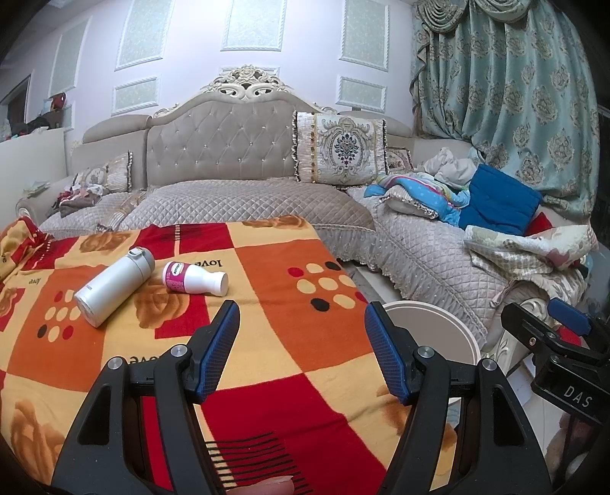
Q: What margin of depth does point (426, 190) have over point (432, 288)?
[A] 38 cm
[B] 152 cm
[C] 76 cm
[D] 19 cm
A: [D] 19 cm
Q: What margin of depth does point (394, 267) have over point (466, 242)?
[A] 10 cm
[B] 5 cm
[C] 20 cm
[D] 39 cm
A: [D] 39 cm
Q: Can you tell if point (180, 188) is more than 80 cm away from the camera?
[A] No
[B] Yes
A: [B] Yes
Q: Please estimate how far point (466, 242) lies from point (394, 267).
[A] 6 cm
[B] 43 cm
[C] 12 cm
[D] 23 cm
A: [B] 43 cm
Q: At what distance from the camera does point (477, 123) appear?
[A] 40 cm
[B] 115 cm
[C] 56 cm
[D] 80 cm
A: [B] 115 cm
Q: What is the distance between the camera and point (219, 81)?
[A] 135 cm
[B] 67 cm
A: [A] 135 cm
